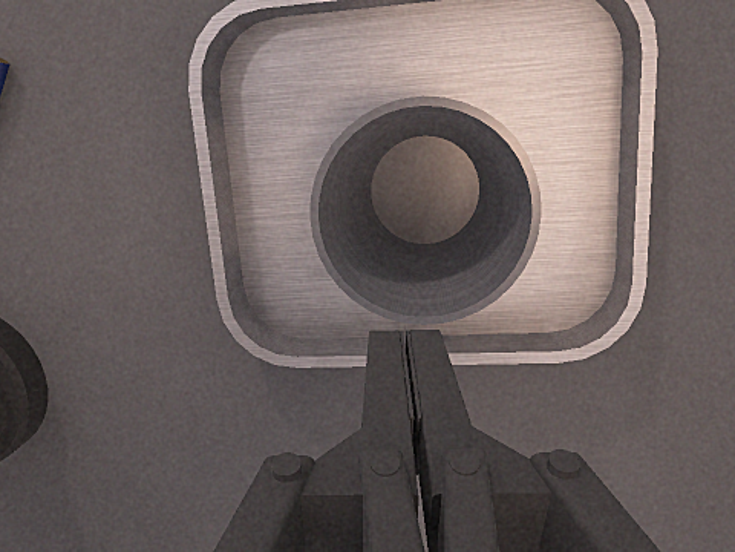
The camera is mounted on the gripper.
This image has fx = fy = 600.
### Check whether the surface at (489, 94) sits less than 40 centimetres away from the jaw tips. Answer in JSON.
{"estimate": true}

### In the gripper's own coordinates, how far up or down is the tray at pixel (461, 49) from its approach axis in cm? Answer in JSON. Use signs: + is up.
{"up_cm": 3.1}

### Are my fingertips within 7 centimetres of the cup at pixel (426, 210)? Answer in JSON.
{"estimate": false}

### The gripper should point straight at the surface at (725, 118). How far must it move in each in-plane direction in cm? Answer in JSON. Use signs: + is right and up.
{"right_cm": 14.9, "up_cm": 0.6}

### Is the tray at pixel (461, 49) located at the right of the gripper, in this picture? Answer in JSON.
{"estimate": true}

